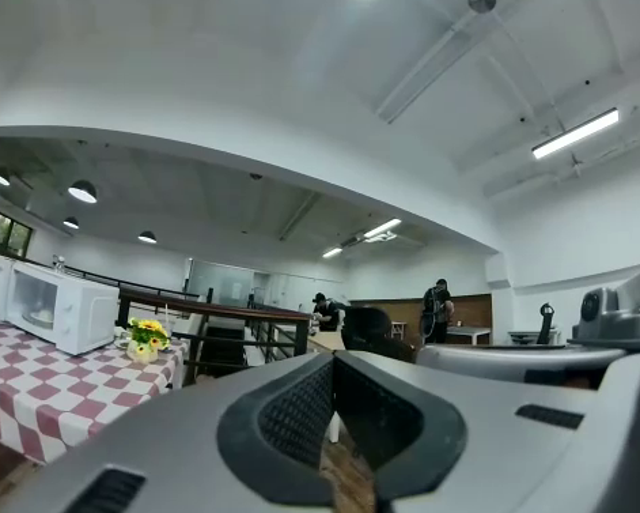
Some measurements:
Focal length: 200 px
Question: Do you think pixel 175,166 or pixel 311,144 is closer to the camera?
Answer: Pixel 311,144.

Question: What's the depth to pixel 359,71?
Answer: Approx. 1.77 metres.

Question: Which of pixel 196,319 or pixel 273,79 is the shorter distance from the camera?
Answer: Pixel 273,79.

